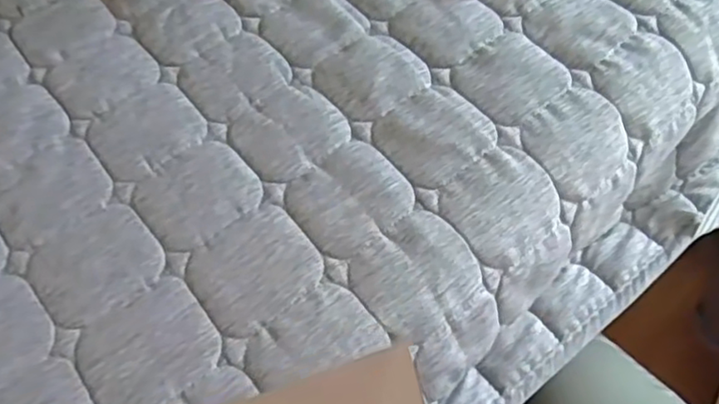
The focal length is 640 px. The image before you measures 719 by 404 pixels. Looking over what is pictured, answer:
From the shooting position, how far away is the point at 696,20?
0.394 m

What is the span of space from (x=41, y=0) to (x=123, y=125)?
0.496 ft

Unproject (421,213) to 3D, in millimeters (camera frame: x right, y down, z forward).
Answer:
(36, 6, 368)

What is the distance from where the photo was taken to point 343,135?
40.7 cm

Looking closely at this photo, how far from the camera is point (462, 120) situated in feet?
1.271

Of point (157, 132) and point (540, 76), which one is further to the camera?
point (157, 132)

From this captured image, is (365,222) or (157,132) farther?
(157,132)

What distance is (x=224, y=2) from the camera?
48.0 cm

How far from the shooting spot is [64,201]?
1.371 feet

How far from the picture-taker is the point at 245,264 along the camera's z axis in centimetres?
37.3

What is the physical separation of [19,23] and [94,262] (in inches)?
8.68

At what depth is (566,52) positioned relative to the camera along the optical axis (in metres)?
0.400

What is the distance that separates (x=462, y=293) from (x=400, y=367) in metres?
0.060

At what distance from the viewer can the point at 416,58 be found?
42.2 cm

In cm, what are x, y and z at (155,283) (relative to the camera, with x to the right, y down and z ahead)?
(-11.0, 4.4, 38.1)

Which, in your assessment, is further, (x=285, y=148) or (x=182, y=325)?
(x=285, y=148)

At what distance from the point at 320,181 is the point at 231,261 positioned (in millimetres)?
67

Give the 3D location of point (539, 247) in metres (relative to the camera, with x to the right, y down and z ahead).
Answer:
(0.108, 0.027, 0.374)

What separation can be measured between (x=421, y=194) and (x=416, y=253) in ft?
0.124

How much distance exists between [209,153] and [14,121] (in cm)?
13.9

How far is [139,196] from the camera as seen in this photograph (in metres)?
0.412
